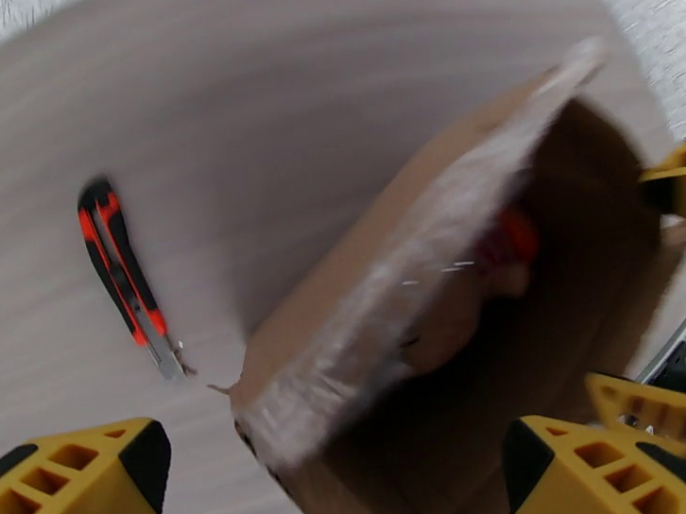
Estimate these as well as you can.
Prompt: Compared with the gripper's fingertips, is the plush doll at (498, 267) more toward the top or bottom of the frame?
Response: top

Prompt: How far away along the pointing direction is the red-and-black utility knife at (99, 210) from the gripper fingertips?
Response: 222 mm

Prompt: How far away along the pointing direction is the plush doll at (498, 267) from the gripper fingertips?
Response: 176 mm

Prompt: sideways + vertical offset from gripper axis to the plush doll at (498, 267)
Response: right by 122 mm / down by 46 mm

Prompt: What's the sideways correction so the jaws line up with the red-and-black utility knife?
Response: left by 194 mm

